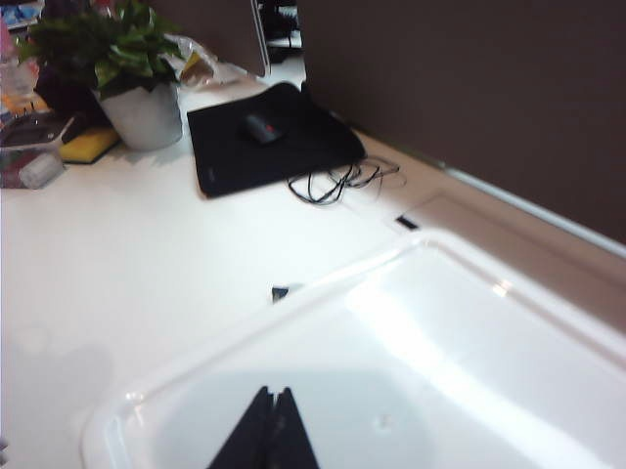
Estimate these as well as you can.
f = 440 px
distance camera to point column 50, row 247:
67 centimetres.
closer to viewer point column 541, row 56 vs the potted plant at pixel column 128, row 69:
Point column 541, row 56.
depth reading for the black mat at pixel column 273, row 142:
81 centimetres.
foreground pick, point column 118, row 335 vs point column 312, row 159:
Point column 118, row 335.
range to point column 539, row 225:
57 centimetres.
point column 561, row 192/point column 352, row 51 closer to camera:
Point column 561, row 192.
